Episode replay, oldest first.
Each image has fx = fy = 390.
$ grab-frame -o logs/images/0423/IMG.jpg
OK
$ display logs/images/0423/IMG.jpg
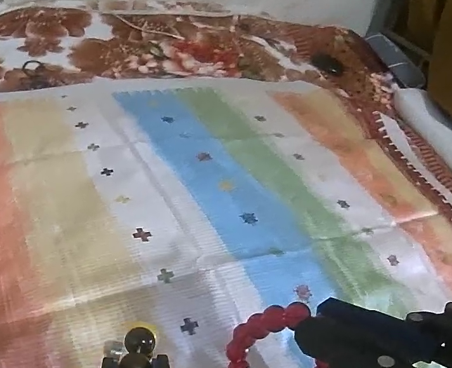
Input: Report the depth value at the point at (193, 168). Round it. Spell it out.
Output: twenty-one inches
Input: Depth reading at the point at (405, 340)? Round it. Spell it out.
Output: six inches
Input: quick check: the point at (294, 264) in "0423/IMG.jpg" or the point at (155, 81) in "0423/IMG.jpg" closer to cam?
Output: the point at (294, 264) in "0423/IMG.jpg"
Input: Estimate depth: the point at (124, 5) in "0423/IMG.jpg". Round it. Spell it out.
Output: thirty-five inches
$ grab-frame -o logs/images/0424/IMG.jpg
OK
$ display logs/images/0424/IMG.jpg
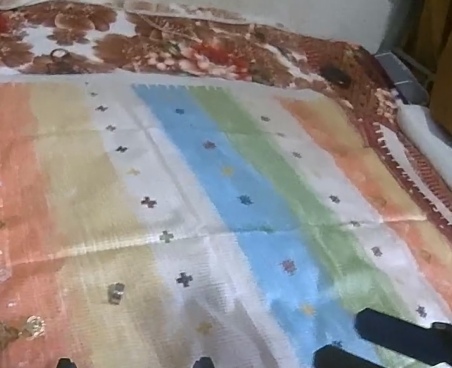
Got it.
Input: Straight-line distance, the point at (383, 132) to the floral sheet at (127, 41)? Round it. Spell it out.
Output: twenty-six inches
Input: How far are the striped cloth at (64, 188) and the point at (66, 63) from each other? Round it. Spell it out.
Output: fifteen inches
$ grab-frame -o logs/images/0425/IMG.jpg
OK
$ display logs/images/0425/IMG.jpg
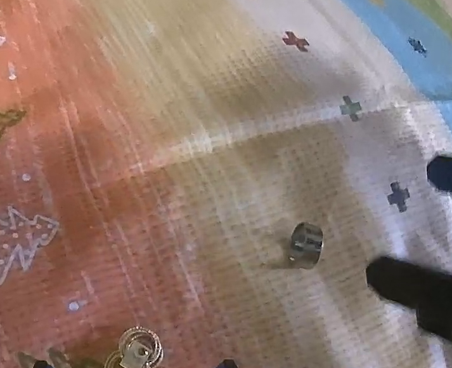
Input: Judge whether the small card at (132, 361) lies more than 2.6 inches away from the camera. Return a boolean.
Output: true
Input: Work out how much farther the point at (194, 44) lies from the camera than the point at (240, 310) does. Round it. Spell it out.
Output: three inches
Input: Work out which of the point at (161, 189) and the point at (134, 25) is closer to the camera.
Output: the point at (161, 189)
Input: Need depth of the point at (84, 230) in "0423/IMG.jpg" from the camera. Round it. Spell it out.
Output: fifteen inches
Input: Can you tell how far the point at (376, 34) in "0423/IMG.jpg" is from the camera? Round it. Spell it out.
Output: fifty-one inches
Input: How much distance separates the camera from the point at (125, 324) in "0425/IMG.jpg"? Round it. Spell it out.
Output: six inches
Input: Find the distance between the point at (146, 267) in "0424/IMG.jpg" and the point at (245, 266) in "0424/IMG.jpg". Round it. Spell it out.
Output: five inches
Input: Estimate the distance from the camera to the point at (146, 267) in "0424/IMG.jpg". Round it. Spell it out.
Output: fifteen inches
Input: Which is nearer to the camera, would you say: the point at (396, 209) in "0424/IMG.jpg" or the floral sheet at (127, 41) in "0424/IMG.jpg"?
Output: the point at (396, 209) in "0424/IMG.jpg"
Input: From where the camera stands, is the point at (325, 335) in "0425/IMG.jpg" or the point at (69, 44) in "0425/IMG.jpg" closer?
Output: the point at (325, 335) in "0425/IMG.jpg"
